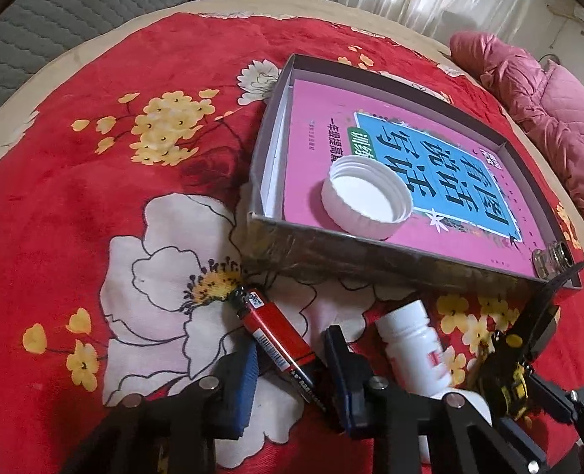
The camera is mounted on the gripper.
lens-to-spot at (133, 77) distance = 19.4 centimeters.
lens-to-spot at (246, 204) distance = 9.9 centimeters.
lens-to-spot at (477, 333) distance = 12.5 centimeters.
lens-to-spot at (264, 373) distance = 9.7 centimeters.
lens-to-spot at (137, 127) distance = 16.3 centimeters.
